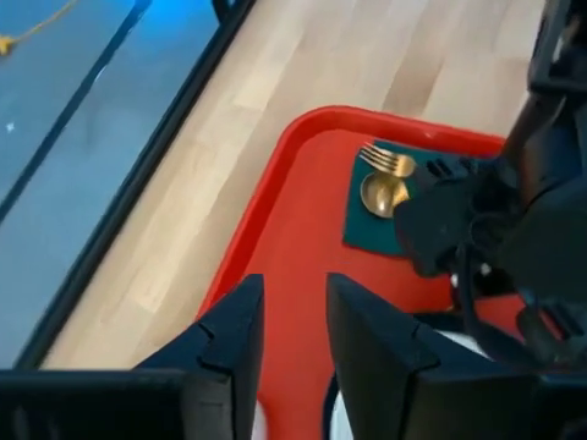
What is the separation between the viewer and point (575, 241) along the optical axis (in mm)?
184

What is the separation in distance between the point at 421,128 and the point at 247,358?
43.2 centimetres

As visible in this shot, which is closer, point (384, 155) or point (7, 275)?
point (384, 155)

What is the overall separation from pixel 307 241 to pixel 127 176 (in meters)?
0.244

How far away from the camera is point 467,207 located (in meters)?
0.267

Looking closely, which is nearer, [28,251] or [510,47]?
[510,47]

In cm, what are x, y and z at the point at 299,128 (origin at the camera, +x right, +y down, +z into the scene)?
(0.5, -11.0, 48.1)

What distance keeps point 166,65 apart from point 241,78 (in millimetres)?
1453

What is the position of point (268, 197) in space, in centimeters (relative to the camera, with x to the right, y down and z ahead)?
(-3.0, -2.6, 45.4)

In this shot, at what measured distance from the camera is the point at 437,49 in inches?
20.20

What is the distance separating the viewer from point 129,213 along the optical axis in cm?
48.4

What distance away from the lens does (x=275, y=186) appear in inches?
18.13

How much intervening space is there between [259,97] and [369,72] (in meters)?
0.145

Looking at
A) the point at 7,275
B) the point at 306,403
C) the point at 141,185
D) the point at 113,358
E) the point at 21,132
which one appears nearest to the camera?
the point at 306,403

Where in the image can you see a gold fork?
[389,158]

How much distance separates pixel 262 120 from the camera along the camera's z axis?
20.14 inches

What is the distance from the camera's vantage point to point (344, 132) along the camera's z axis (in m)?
0.484

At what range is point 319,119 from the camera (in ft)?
1.595
